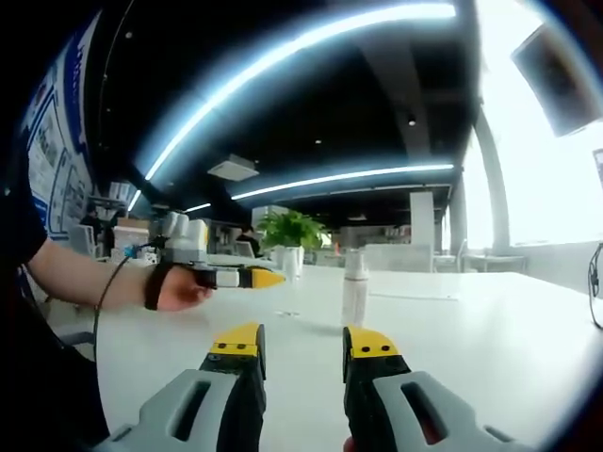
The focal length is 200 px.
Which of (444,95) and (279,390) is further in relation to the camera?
(444,95)

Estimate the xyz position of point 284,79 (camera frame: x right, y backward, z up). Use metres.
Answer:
(-0.320, -1.871, 1.847)

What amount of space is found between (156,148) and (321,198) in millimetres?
4328

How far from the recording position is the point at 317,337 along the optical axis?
24.2cm

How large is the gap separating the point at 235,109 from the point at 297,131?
1036 millimetres

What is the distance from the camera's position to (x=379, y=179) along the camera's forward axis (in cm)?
429.4

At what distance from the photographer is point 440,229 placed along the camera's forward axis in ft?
15.498

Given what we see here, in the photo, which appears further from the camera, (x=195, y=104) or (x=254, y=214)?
(x=254, y=214)

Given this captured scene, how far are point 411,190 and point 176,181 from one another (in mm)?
6077

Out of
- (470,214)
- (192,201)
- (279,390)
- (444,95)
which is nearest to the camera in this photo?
(279,390)

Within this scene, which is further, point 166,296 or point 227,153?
point 227,153

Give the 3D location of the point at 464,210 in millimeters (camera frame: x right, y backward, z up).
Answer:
(3117, -3177, 456)

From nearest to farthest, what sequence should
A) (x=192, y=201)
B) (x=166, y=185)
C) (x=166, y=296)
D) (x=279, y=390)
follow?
(x=279, y=390) < (x=166, y=296) < (x=166, y=185) < (x=192, y=201)

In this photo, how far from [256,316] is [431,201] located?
5.441m

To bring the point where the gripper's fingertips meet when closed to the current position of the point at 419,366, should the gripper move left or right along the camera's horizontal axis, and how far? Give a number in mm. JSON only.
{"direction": "right", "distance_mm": 100}

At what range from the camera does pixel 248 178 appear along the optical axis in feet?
14.136

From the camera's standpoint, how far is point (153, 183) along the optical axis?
406.5 centimetres

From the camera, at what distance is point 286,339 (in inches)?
9.17

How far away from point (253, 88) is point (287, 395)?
9.186 feet

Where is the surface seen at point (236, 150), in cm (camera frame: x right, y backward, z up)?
(-135.8, -328.8, 152.6)

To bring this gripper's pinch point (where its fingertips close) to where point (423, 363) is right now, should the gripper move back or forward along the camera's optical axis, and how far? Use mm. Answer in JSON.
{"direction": "forward", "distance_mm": 26}

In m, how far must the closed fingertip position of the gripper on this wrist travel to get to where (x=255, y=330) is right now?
0.053

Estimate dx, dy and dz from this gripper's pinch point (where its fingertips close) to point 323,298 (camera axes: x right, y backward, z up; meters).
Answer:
(0.021, -0.346, -0.105)

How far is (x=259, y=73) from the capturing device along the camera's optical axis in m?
1.753

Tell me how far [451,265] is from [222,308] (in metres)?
2.643

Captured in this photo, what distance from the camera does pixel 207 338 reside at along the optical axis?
204 millimetres

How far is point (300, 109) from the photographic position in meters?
2.395
